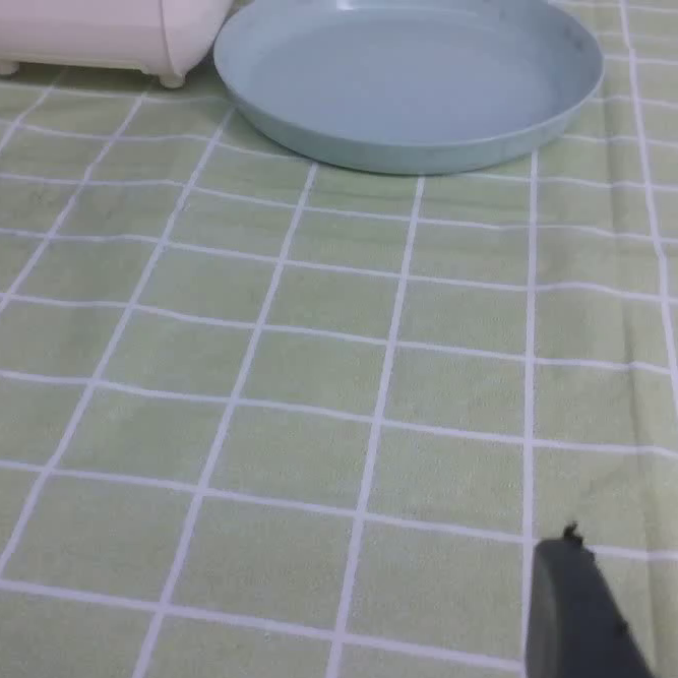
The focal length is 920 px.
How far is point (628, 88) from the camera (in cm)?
46.8
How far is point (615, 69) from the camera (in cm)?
48.4
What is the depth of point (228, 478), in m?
0.281
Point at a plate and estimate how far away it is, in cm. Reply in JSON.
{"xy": [407, 87], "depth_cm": 46.4}
